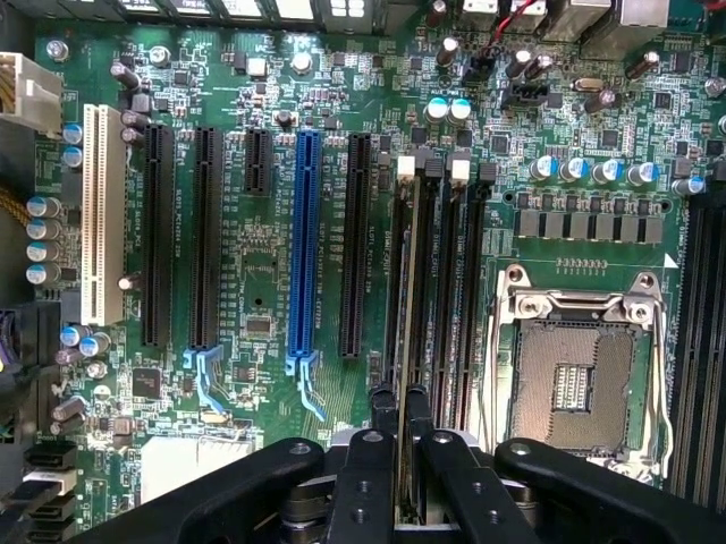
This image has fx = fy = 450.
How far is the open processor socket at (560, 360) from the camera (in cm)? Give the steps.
Physical span ~ 7.6 cm
Edge pixels: (486, 348), (664, 379)
Span in pixels = sqrt((664 - 486)**2 + (379 - 348)**2) = 181 px
Distance = focal length * physical span / span in pixels = 450 * 7.6 / 181 = 18.9 cm
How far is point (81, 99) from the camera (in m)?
0.183
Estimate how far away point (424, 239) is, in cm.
18.3
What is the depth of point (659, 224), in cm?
18.0
